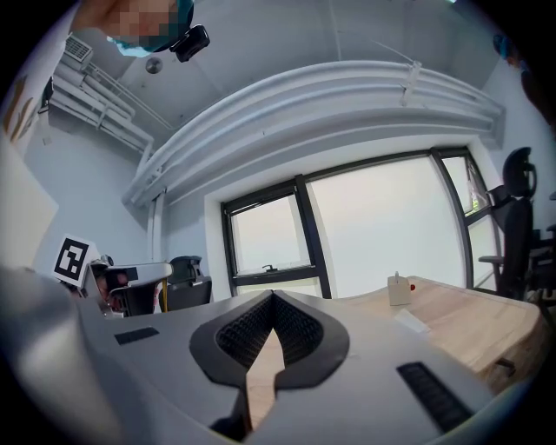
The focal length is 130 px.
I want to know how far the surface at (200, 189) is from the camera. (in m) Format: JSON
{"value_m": 1.208}
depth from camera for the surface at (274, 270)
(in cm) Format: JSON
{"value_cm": 115.4}
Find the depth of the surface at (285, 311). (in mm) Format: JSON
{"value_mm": 85}
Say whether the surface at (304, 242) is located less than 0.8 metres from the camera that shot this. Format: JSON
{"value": false}
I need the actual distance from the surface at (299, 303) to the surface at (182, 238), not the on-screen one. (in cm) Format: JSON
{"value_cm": 148.1}
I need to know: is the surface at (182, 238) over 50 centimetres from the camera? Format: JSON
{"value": true}
